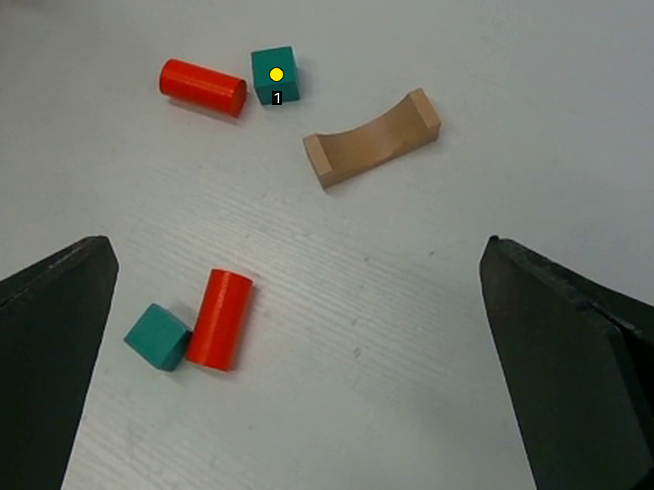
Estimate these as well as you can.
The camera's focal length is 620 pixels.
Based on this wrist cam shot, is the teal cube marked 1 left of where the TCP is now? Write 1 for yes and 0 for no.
1

